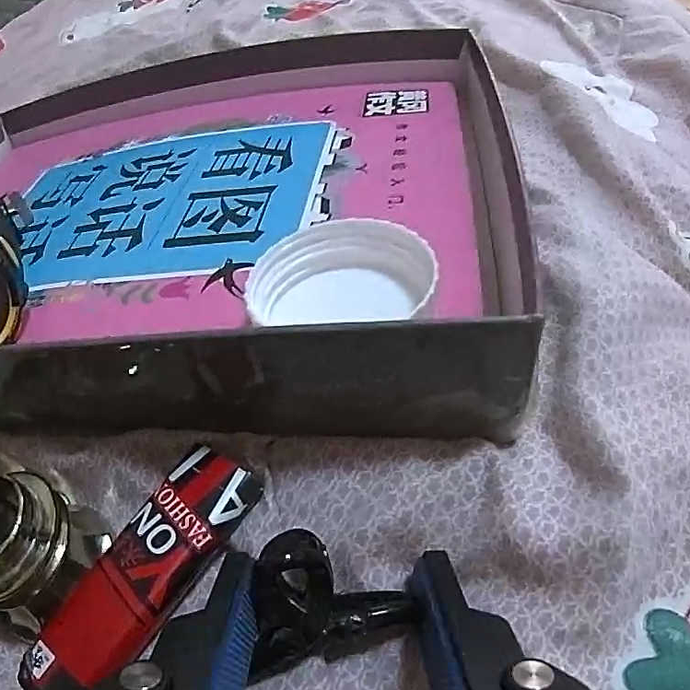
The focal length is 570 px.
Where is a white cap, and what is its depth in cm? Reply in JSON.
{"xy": [345, 276], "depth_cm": 15.3}
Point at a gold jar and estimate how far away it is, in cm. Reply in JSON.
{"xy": [5, 534], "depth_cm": 11.4}
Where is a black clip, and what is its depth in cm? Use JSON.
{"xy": [299, 599], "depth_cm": 11.2}
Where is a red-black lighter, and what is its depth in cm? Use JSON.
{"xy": [152, 571], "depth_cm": 12.5}
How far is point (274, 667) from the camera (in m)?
0.11
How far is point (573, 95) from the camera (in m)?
0.22
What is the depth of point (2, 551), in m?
0.11
